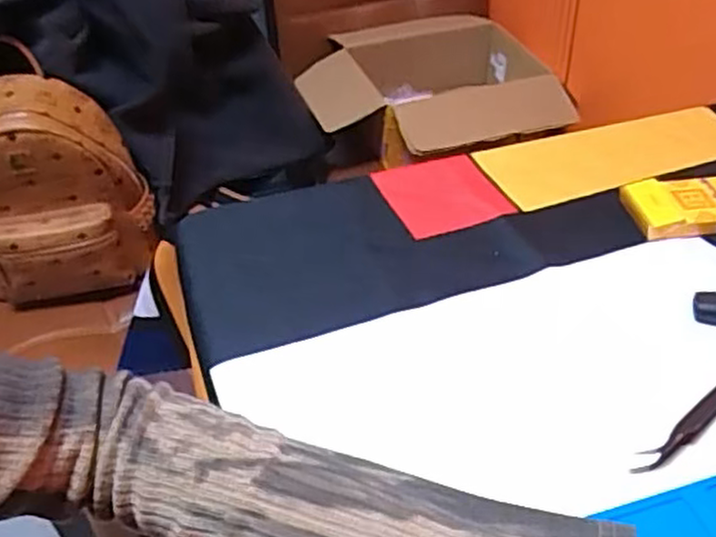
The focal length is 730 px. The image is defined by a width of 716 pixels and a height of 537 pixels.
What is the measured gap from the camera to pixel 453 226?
1.790ft

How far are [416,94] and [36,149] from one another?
631mm

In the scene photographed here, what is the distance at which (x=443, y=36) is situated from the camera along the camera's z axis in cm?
132.5

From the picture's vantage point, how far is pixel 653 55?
1.55 m

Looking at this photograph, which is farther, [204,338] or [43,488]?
[204,338]

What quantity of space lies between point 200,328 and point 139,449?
0.463 ft

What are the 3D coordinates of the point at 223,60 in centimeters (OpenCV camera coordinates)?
(-19.3, -30.0, 109.4)

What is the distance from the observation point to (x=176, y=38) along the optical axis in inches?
41.65

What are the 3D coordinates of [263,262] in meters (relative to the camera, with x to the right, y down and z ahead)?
(-0.067, -0.004, 0.526)

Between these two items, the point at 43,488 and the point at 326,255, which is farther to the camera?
the point at 326,255

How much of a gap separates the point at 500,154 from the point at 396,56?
0.77 meters

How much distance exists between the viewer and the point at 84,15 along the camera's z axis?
0.91 meters

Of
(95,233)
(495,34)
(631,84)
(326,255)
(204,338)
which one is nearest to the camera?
(204,338)

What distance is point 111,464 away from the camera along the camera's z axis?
0.34 metres

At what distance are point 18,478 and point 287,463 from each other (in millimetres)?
112

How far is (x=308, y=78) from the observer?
1.27 metres

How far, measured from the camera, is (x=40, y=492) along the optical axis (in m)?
0.33

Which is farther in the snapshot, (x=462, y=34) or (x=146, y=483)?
(x=462, y=34)

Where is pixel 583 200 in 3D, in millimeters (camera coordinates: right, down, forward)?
(176, -53, 566)

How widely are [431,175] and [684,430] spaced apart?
305 mm

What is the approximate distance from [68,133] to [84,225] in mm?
109

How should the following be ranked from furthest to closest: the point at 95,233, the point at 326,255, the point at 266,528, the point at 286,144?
the point at 286,144
the point at 95,233
the point at 326,255
the point at 266,528

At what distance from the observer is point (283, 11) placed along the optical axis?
139.0cm
